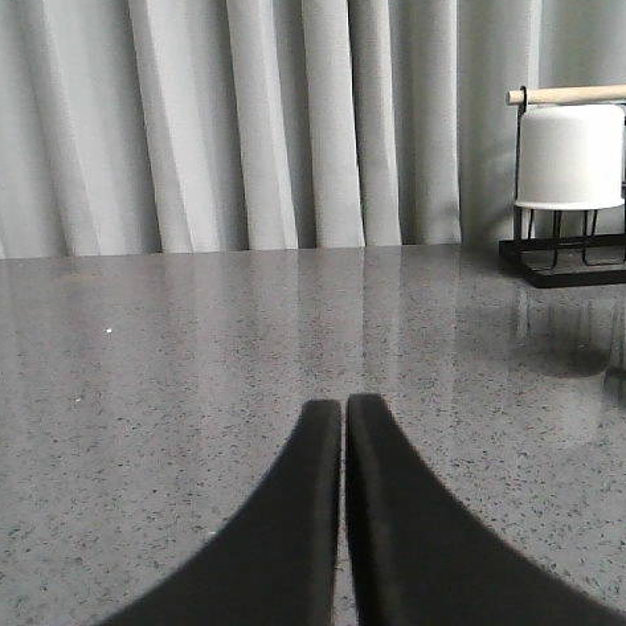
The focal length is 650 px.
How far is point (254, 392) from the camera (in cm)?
42.7
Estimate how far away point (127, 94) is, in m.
0.769
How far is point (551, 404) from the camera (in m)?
0.399
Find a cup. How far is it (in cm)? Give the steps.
Pixel: (572, 143)
Edge pixels: (590, 105), (590, 209)
Apparent size = 209 - 105 = 104 px
Actual size: about 8.8 cm
Depth = focal length * actual size / apparent size = 650 * 8.8 / 104 = 55.0 cm
